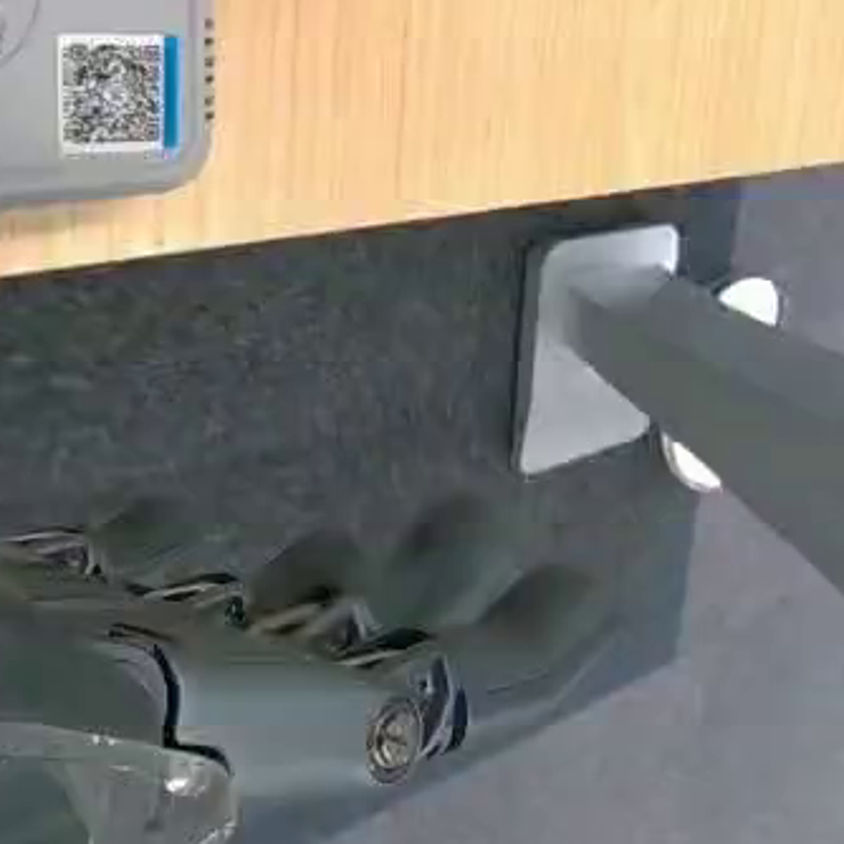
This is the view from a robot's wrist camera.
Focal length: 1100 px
Operator: The QR label less wide than 4 cm? Return a boolean.
Robot: True
